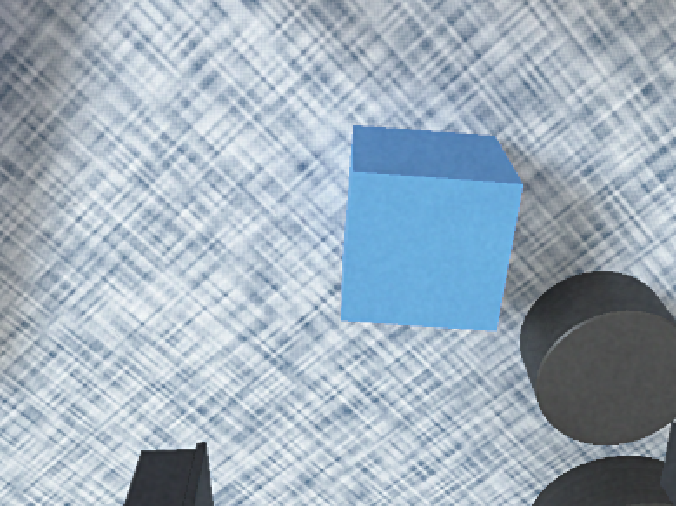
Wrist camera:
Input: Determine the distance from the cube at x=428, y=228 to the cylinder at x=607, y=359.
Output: 0.060 metres or so.
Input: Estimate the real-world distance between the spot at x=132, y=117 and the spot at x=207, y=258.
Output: It comes to 0.039 metres.
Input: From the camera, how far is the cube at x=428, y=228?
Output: It's 0.153 metres away.
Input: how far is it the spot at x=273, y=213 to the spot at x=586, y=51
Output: approx 0.081 metres
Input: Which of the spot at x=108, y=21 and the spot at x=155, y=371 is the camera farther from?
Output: The spot at x=155, y=371.
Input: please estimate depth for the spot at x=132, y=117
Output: It's about 0.179 metres away.
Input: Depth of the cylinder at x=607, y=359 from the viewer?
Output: It's roughly 0.179 metres from the lens.
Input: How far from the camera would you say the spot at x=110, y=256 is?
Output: Depth: 0.194 metres.
